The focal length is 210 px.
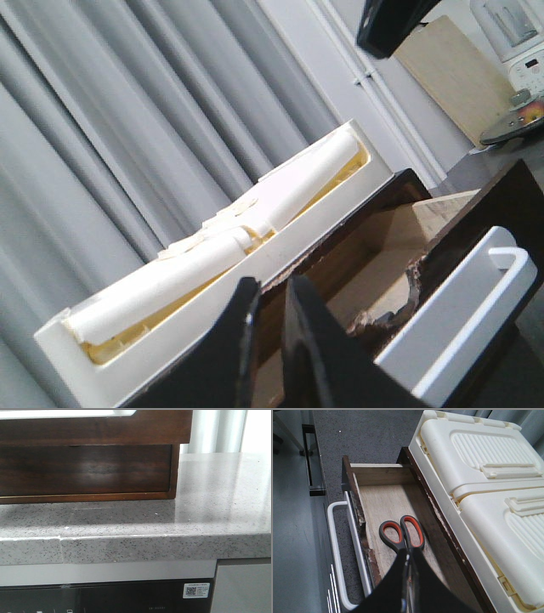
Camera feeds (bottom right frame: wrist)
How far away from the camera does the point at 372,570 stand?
9.45 inches

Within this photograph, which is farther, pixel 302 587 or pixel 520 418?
pixel 302 587

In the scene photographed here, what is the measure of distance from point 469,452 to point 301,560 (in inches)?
48.39

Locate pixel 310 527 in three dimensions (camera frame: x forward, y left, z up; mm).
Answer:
(1375, 656, -136)

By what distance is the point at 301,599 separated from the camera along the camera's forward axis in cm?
109.9

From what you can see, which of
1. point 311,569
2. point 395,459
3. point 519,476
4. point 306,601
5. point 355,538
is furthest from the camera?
point 311,569

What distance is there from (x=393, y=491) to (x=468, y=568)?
0.219 m

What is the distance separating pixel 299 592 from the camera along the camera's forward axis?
3.673 feet

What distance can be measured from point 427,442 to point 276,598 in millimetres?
1170

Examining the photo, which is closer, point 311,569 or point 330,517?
point 330,517

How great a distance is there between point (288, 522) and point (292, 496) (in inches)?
8.59

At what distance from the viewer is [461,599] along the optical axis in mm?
319

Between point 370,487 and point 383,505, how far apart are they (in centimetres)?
4.8

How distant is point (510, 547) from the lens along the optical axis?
0.223 metres

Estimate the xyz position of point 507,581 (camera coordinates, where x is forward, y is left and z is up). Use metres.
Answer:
(0.227, -0.106, -0.081)

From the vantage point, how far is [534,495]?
305 millimetres

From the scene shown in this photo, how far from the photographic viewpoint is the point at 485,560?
243mm

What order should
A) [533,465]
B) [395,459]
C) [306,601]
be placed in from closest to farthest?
[533,465]
[395,459]
[306,601]

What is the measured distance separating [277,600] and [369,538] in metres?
1.074

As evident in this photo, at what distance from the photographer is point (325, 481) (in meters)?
0.535

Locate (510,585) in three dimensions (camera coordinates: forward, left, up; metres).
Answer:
(0.225, -0.108, -0.084)

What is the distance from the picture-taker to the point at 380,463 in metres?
0.653
